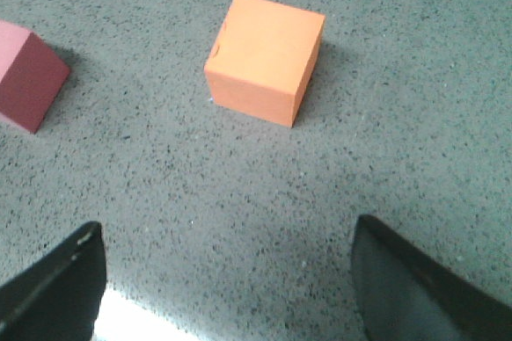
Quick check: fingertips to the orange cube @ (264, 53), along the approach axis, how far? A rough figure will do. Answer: roughly 18 cm
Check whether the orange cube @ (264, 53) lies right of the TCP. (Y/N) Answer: Y
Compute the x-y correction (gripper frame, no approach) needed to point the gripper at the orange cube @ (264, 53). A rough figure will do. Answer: 2 cm right; 2 cm up
